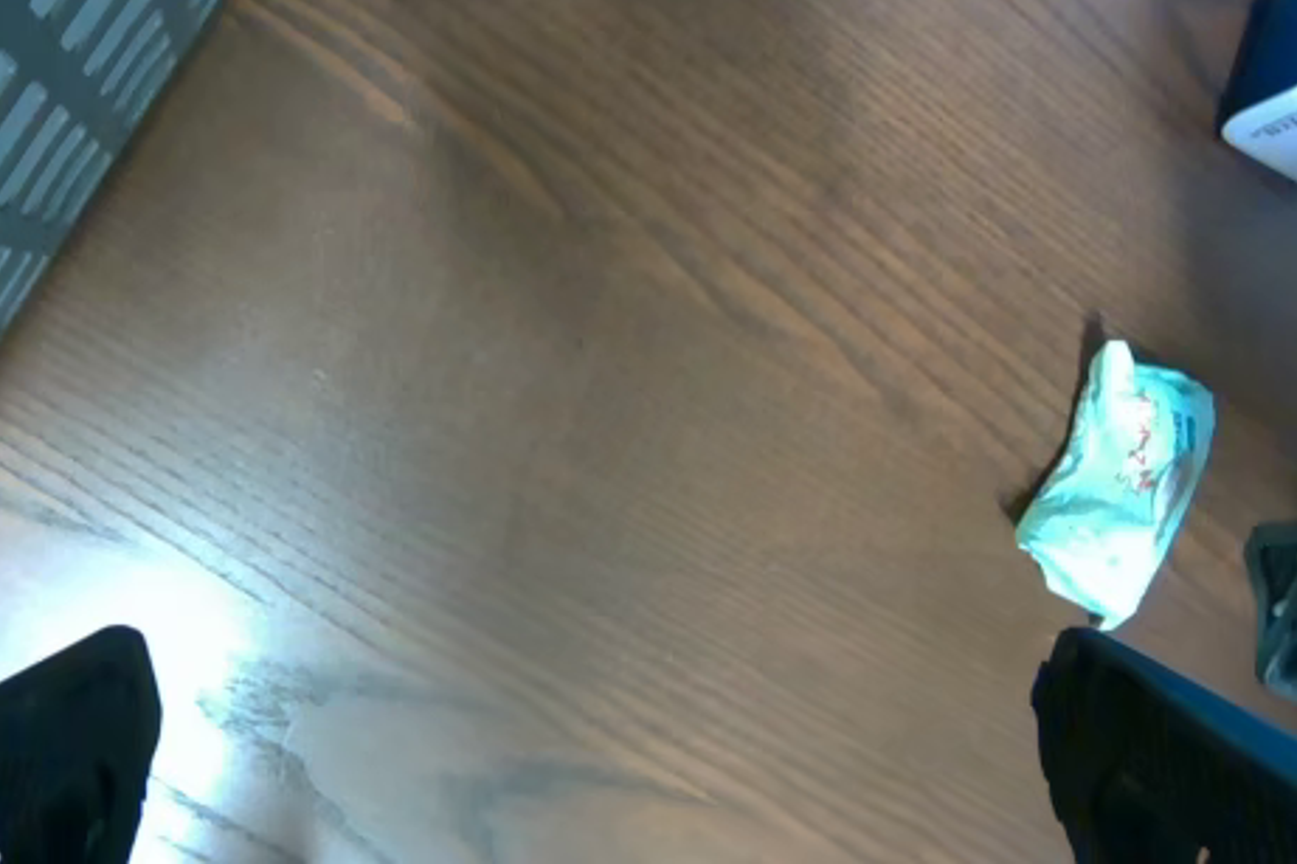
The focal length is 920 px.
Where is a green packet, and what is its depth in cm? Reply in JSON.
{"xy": [1104, 513], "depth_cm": 42.1}
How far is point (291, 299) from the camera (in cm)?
34.1
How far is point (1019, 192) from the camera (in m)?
0.415
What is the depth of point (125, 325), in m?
0.328
